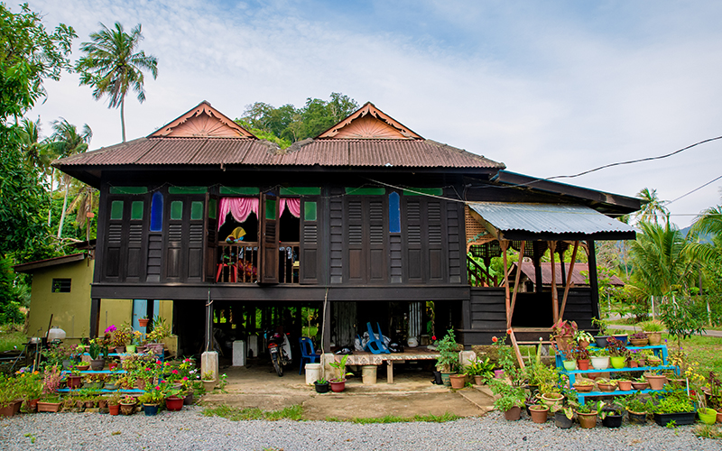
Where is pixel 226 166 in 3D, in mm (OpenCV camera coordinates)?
(-2901, -1280, 9664)

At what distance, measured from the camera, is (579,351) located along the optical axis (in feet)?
23.7

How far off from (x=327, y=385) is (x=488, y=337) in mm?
3767

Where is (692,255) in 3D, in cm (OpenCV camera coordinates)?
(1191, 109, 1603)

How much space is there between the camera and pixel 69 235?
2712cm

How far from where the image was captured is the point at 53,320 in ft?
47.9

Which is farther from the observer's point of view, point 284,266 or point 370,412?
point 284,266

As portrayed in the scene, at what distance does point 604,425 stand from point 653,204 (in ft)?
109

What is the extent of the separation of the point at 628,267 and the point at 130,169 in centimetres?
5853

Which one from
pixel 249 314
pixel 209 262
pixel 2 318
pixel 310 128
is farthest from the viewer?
pixel 310 128

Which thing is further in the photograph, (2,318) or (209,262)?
(2,318)

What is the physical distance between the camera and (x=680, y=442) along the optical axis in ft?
18.7

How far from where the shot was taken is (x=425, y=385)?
9609 millimetres

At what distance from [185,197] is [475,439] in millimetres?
7839

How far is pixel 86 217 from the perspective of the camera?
2381 cm

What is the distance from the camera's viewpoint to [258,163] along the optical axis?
9.71 metres

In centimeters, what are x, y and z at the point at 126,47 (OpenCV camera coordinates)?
(-1211, -921, 2308)

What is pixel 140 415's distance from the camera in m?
7.34

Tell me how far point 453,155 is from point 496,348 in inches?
181

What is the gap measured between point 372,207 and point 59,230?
20908mm

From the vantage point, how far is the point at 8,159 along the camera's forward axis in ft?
31.7

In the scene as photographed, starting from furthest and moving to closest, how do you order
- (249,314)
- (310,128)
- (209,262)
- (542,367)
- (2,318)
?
(310,128) → (2,318) → (249,314) → (209,262) → (542,367)
